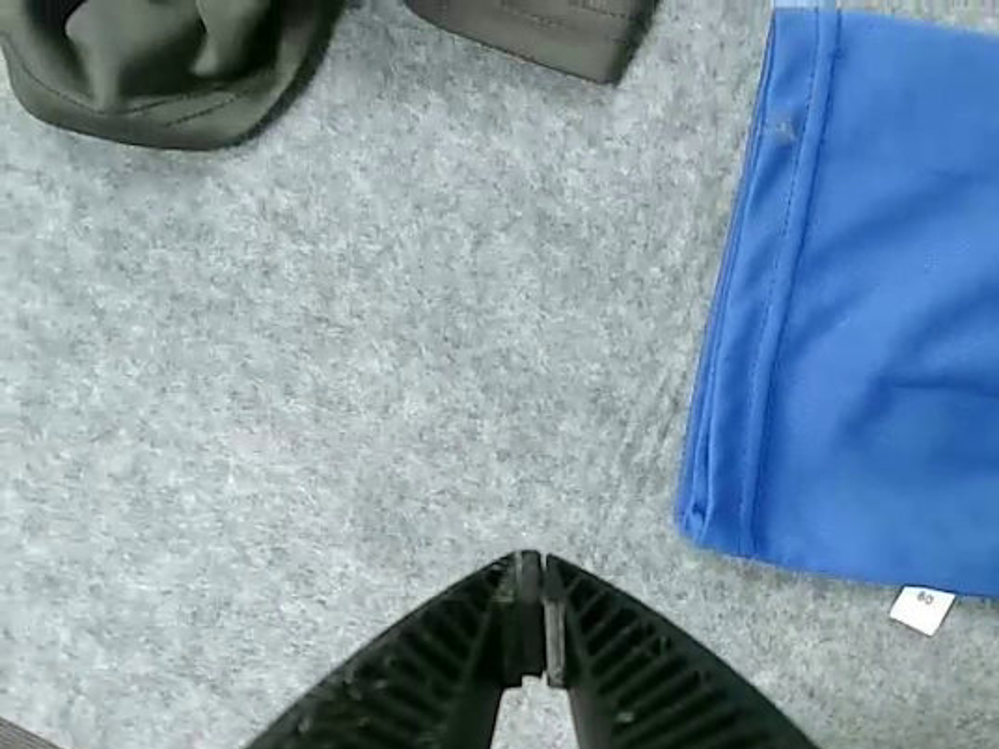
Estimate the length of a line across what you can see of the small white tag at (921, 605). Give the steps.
Physical span ≈ 1.4 cm
Endpoints: (899, 595), (944, 616)
Span in pixels = sqrt((944 - 899)^2 + (616 - 595)^2) = 50 px
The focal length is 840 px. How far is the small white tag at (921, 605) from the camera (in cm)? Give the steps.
Depth = focal length * physical span / span in pixels = 840 * 1.4 / 50 = 23.5 cm
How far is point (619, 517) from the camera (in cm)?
26.4
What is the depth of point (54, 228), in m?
0.278
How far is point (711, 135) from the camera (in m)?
0.249
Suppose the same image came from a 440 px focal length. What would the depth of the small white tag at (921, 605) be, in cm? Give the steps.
Depth = focal length * physical span / span in pixels = 440 * 1.4 / 50 = 12.3 cm
